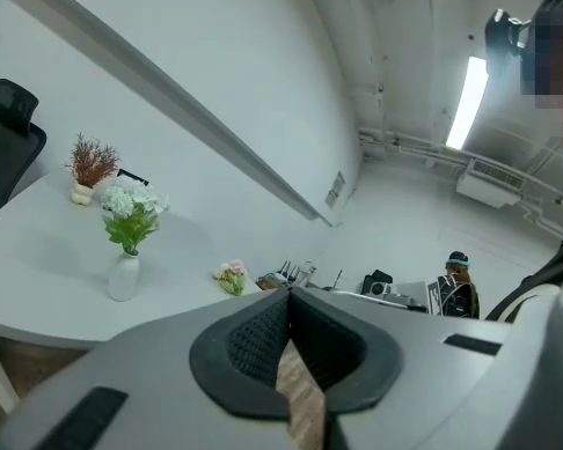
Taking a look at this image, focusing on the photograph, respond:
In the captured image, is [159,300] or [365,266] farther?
[365,266]

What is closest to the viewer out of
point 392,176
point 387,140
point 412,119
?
point 412,119

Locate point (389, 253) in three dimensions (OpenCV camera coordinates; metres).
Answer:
(1.734, 0.498, 2.531)

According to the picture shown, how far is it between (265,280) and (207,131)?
1854 millimetres

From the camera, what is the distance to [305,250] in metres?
2.935

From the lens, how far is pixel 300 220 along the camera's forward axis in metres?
2.496

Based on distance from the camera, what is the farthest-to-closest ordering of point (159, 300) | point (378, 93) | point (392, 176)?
point (392, 176), point (378, 93), point (159, 300)

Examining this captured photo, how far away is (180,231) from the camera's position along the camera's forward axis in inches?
37.55

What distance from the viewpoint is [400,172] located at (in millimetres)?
2760

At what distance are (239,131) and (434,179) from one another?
328.6 cm

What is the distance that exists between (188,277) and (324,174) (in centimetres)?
206.1

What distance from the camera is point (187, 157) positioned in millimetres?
1059

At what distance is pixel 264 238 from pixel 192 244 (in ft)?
3.913

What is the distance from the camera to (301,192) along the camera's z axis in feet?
6.506

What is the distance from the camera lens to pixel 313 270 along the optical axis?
2675 mm

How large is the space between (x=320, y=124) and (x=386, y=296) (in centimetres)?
196.3

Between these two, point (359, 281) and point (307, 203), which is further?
point (359, 281)

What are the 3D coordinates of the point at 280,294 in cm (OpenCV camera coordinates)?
(-0.1, 4.2, 10.2)

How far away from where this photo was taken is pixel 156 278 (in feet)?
1.548

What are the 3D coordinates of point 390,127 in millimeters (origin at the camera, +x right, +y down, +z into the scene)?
(1709, -1490, 2174)

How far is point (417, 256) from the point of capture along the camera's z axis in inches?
90.40

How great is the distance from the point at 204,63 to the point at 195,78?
11.1 centimetres

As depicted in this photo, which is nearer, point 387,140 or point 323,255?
point 387,140
